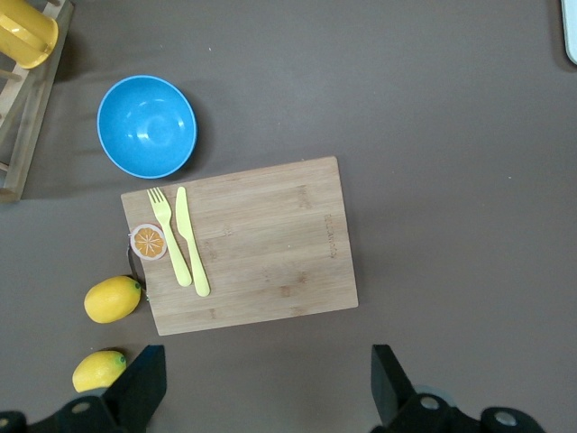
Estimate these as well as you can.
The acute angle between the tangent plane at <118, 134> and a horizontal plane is 47°.
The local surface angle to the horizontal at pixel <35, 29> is 77°.
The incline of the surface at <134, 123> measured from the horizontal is 28°.
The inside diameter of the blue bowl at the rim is 12.3 cm.
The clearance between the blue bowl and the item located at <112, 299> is 16.0 cm.
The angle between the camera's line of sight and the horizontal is 80°.
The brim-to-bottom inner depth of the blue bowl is 3.9 cm.
